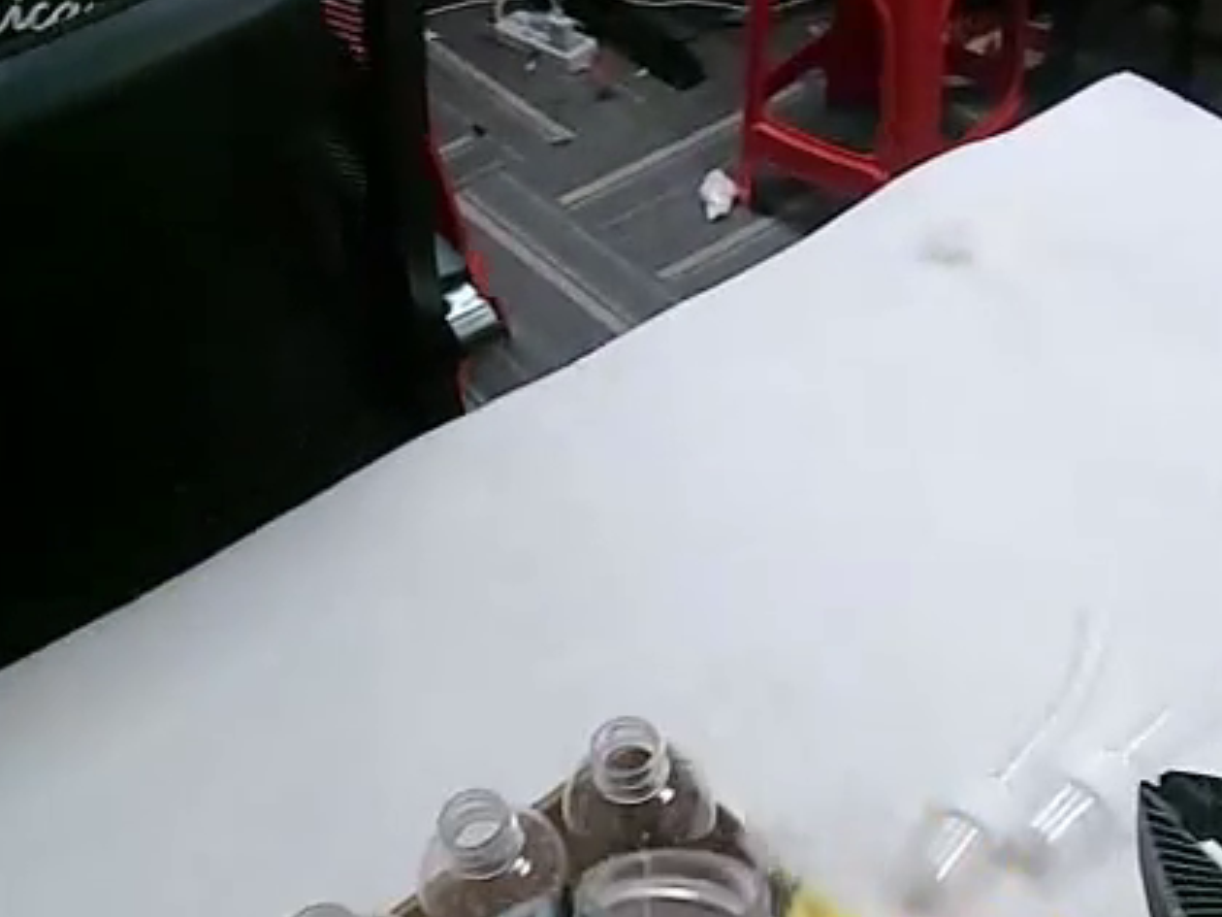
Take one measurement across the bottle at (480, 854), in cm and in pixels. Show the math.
Actual size ≈ 3.9 cm
Edges: (419, 886), (546, 821)
Apparent size = √((546 − 419)² + (886 − 821)²) = 143 px
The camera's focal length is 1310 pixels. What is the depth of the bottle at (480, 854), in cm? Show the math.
Depth = focal length × actual size / apparent size = 1310 × 3.9 / 143 = 35.7 cm
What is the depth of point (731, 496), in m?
0.557
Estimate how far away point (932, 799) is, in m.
0.463
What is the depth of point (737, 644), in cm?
50.9
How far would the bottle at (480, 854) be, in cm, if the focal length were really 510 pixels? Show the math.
Depth = focal length × actual size / apparent size = 510 × 3.9 / 143 = 13.9 cm
